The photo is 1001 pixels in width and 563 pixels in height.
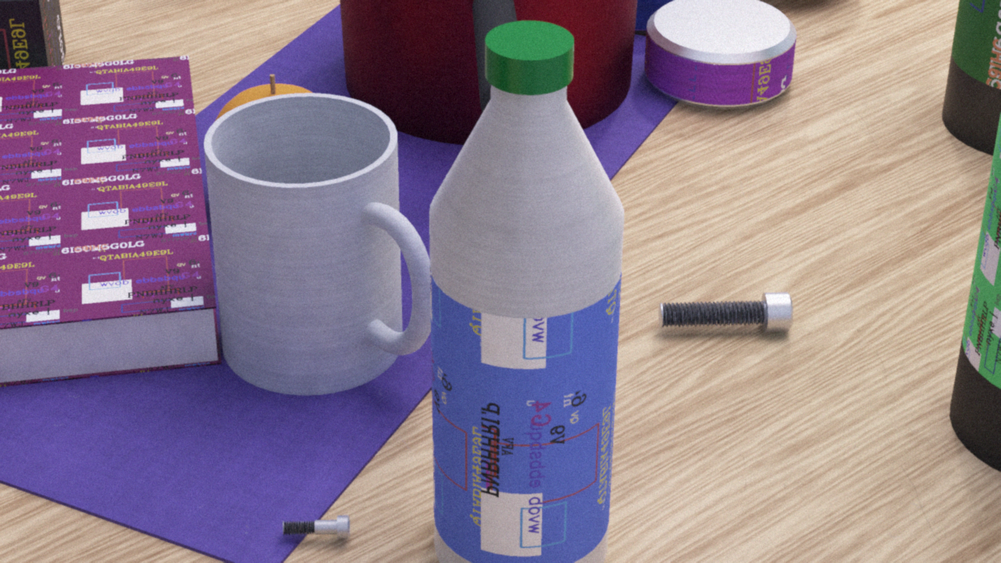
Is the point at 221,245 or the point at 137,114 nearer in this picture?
the point at 221,245

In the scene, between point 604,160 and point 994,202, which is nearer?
point 994,202

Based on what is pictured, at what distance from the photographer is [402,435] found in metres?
0.817

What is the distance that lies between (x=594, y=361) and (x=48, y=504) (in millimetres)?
248

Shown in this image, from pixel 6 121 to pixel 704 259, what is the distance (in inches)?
14.42

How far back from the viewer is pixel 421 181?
0.993 meters

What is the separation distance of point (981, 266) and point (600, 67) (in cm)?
30.9

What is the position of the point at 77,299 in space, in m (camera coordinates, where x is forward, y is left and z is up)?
(0.843, 0.189, -0.008)

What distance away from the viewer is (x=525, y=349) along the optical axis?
665 mm

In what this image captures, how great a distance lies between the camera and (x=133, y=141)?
962 mm

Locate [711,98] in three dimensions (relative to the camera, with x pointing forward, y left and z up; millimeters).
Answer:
(1054, -118, 102)

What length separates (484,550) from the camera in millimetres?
721

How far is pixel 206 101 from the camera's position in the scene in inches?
42.10

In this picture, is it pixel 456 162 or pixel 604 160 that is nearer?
pixel 456 162

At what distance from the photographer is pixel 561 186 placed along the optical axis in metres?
0.644

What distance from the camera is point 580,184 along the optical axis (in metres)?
0.648

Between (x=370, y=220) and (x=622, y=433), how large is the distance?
0.144 meters
